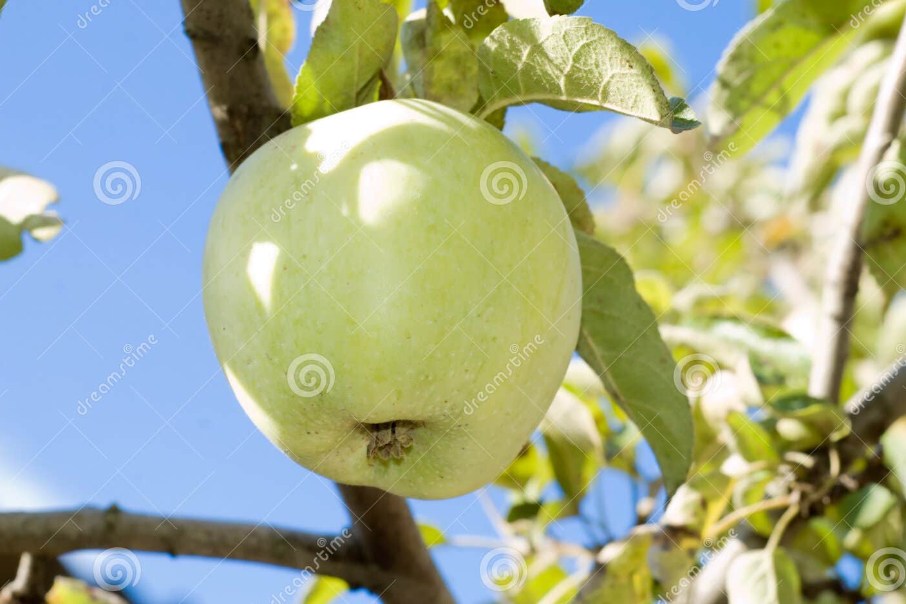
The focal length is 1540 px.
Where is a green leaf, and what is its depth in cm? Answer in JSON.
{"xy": [633, 358], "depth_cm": 34.3}
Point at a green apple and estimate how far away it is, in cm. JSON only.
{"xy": [392, 297], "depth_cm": 28.3}
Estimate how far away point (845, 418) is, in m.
0.430
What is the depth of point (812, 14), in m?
0.406
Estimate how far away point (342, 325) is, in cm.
28.4
